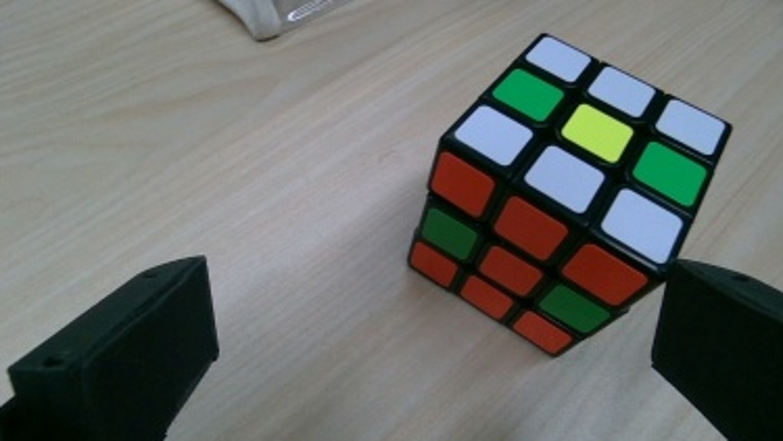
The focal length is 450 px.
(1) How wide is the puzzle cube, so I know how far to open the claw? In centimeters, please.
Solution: Approximately 5.3 centimeters
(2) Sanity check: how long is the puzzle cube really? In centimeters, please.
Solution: Approximately 7.7 centimeters
